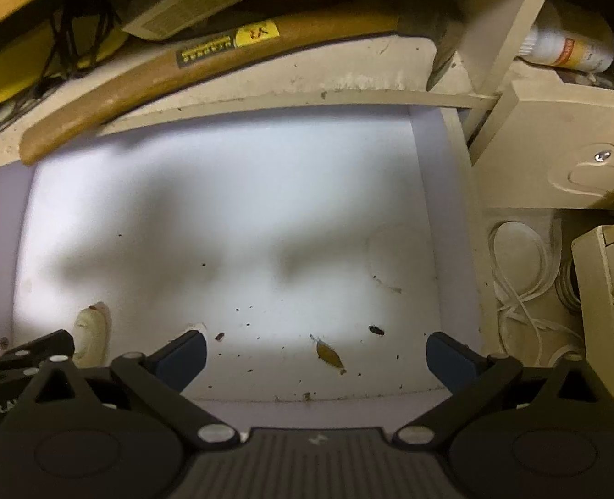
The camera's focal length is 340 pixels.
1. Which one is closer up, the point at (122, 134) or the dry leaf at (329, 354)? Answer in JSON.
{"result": "dry leaf at (329, 354)"}
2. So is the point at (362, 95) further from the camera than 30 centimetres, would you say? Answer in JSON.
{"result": false}
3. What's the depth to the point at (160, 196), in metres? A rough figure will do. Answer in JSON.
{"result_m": 0.27}
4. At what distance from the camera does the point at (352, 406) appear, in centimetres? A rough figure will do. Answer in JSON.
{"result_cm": 22}
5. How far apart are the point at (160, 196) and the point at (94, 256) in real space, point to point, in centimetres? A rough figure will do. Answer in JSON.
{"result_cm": 8}
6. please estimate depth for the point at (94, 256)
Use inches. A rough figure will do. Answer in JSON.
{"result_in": 10}
